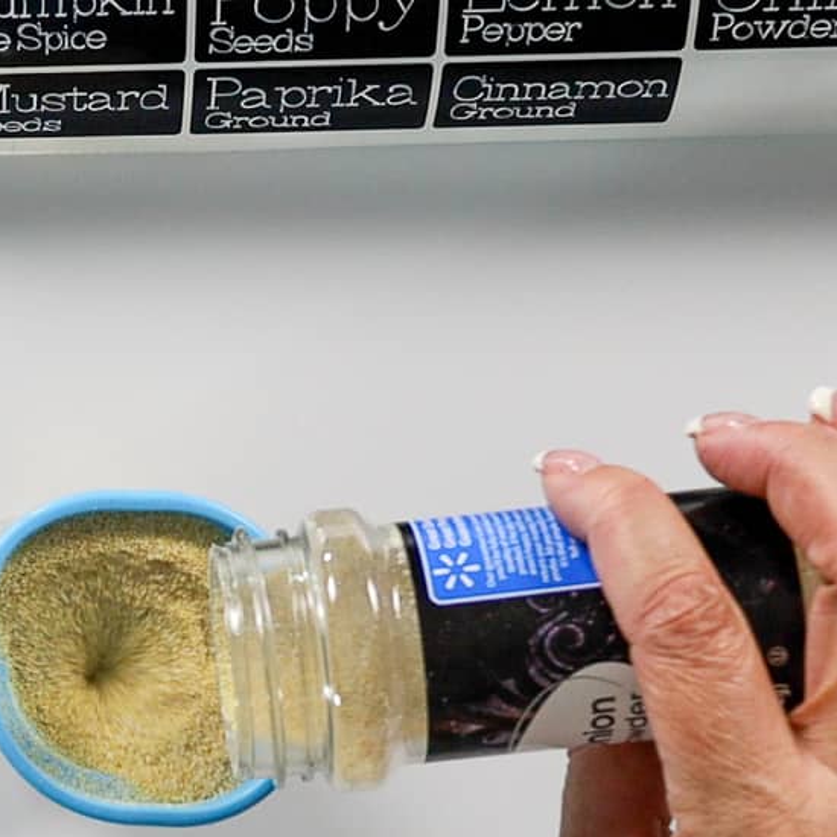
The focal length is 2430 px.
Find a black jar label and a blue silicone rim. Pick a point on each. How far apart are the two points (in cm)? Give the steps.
Black jar label: pixel (566, 630), depth: about 41.2 cm
Blue silicone rim: pixel (9, 711), depth: about 50.3 cm
Offset across the image: about 10.7 cm
Depth offset = 50.3 - 41.2 = 9.1 cm
Straight-line distance = sqrt(offset across the image^2 + depth offset^2) = sqrt(10.7^2 + 9.1^2) = 14.0 cm
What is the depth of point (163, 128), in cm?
51.5
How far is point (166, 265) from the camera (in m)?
0.525
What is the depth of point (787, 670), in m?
0.411
